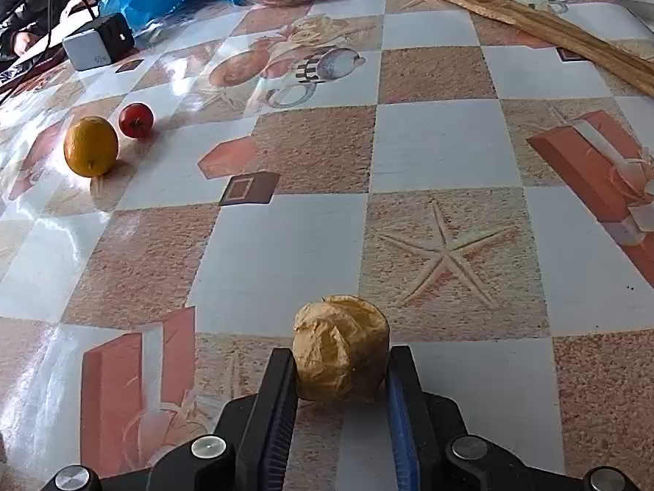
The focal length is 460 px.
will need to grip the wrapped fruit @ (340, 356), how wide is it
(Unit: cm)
Approx. 2.4 centimeters.

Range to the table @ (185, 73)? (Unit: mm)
Approx. 301 millimeters.

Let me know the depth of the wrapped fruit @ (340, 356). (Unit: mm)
Approx. 103 millimeters.

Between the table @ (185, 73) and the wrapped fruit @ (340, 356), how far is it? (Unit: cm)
Approx. 27.4 centimeters.

